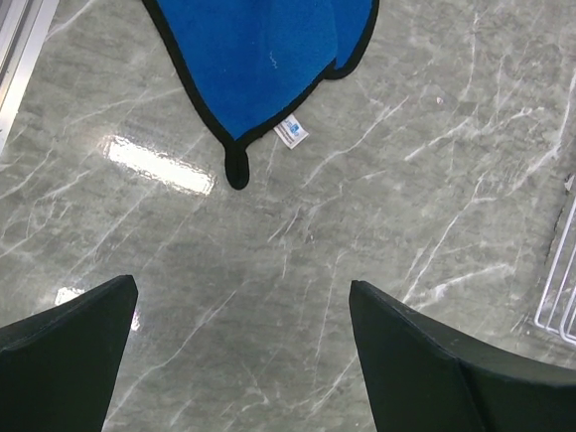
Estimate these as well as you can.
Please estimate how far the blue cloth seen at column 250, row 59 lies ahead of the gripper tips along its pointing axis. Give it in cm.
about 22.9 cm
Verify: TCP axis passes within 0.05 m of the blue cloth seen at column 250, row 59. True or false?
true
